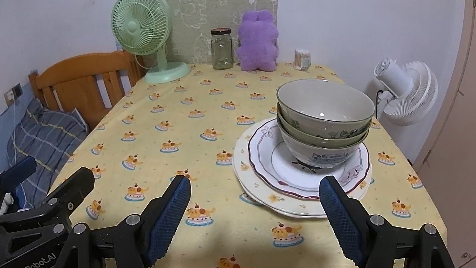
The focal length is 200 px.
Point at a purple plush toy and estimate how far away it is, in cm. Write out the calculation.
Location: (258, 31)
Edges: (239, 40), (276, 41)
Size in the image = √((276 - 239)² + (41 - 40)²) = 37 px
Real size ≈ 12.4 cm
Depth = focal length · real size / size in the image = 200 · 12.4 / 37 = 67.0 cm
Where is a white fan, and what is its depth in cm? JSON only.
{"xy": [410, 83], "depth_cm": 60.4}
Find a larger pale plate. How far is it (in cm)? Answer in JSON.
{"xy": [289, 206], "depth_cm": 22.0}
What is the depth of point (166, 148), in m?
0.36
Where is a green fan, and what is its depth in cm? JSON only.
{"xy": [141, 16], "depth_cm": 45.2}
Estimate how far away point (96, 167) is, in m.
0.30
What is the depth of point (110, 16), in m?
0.62
